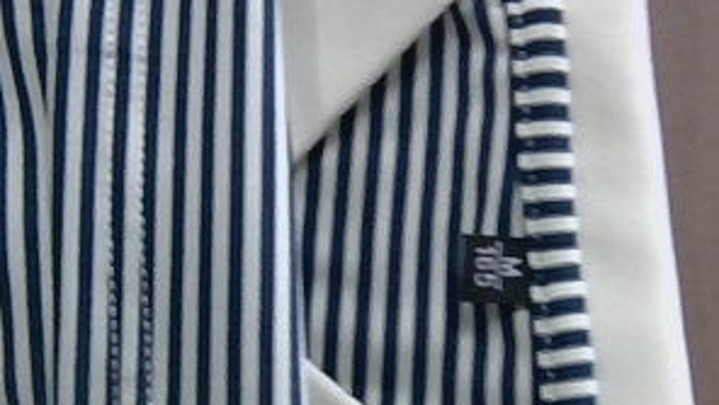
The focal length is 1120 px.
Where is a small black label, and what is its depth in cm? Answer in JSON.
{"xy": [491, 258], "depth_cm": 22.9}
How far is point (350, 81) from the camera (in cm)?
23.5
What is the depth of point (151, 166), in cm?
22.7
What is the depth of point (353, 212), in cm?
23.5
